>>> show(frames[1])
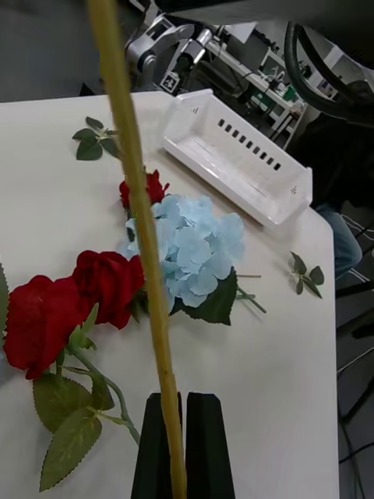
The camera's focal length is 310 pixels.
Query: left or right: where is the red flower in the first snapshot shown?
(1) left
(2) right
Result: (1)
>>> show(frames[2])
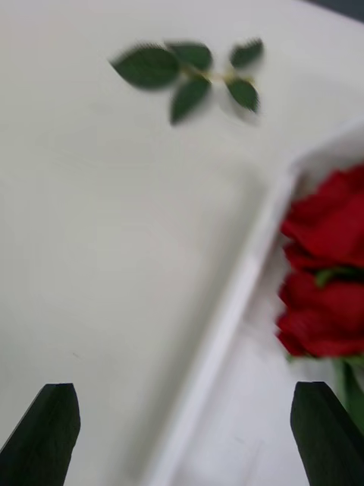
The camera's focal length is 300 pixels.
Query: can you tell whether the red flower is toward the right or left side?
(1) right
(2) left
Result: (1)
